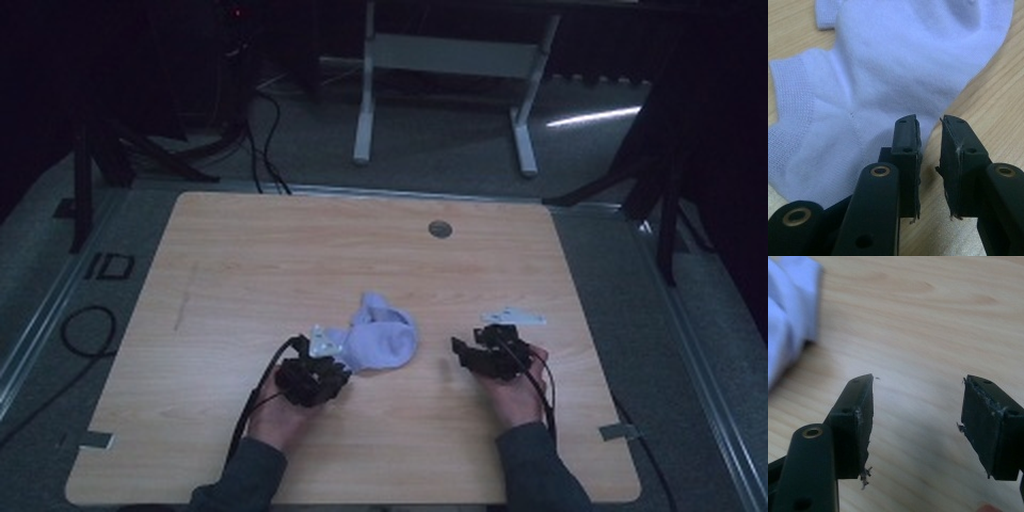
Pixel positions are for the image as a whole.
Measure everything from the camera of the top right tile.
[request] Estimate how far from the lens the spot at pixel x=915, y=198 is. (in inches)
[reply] 3.1
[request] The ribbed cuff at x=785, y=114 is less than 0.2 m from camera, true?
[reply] yep
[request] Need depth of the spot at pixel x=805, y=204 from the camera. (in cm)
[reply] 6.4
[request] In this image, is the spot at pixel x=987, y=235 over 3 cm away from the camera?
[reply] yep
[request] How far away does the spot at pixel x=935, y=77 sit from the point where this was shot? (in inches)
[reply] 4.5
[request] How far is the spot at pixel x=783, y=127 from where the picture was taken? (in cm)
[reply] 10.1
